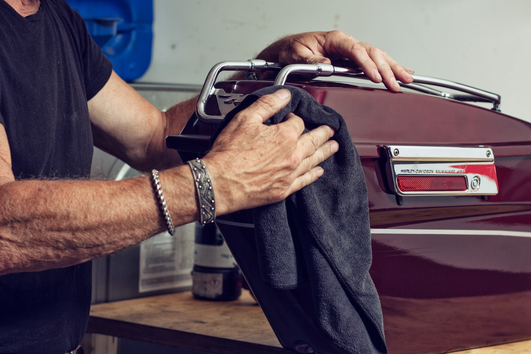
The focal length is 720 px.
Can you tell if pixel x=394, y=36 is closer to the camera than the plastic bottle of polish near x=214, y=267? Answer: no
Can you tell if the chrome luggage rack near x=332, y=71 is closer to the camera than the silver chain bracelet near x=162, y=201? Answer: no
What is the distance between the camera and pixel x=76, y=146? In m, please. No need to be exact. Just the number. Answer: 0.92
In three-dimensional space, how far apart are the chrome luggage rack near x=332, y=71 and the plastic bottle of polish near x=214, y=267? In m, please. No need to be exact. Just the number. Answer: 0.42
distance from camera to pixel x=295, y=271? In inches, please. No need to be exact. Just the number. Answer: 30
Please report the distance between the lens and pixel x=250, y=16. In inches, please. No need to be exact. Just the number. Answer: 54
